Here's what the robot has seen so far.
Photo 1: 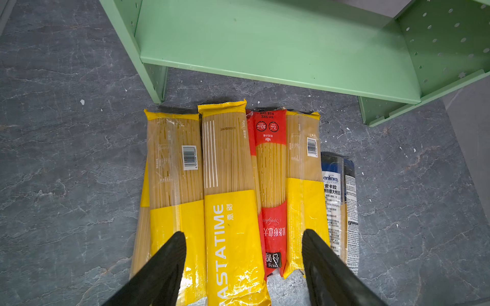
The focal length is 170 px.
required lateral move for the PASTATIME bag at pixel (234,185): left
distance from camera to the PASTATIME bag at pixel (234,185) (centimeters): 27
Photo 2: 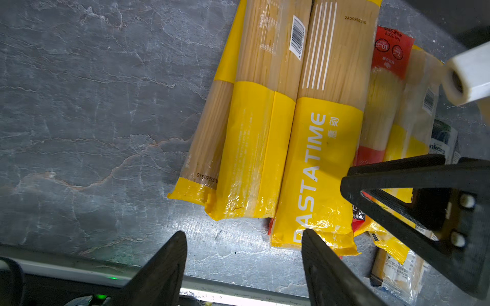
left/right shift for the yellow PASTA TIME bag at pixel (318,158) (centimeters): 8 right
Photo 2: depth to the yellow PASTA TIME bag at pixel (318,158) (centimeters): 18
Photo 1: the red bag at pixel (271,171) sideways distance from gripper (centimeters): 5 right
